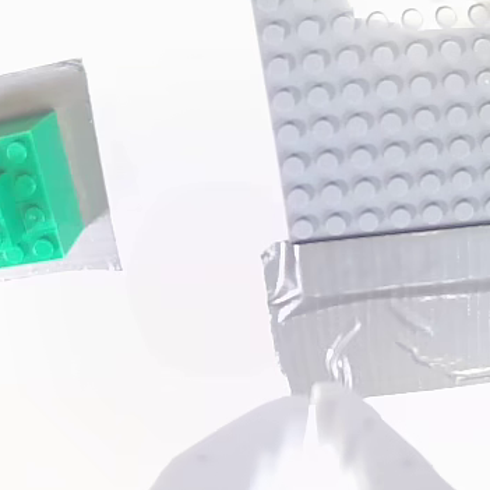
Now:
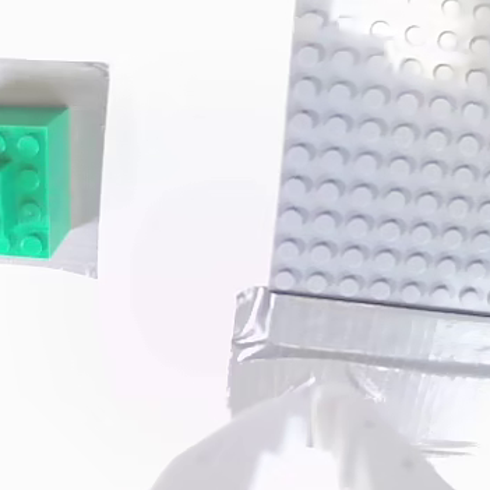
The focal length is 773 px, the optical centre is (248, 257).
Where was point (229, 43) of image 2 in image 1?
[189, 10]
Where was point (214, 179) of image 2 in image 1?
[209, 144]
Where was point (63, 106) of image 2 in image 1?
[48, 110]
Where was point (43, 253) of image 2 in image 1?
[56, 253]
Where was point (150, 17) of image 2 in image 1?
[107, 5]
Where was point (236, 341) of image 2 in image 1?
[272, 302]
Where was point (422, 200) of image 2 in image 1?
[418, 117]
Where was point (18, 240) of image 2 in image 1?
[30, 247]
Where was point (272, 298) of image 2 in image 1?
[296, 249]
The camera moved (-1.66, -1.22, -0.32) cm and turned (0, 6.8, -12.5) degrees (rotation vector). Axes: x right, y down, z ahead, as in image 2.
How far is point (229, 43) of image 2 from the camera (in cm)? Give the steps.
In image 1: (189, 10)
Lens distortion: too large to triangulate
Estimated depth ≈ 17.3 cm
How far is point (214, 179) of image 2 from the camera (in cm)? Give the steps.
In image 1: (209, 144)
Lens distortion: small
With the camera's turn undone = (209, 144) rotated by (0, -6.8, 12.5) degrees = (143, 127)
Disparity in x = 143 - 214 = -71 px
Pixels from centre = 143 - 248 = -105 px
Depth = (focal length × move right - pixels from centre × move ahead) / disparity = (773 × (-1.66) - (-105) × (-0.32)) / (-71) = (-1283.18 - 33.6) / (-71) = -1316.78 / (-71) = 18.5 cm
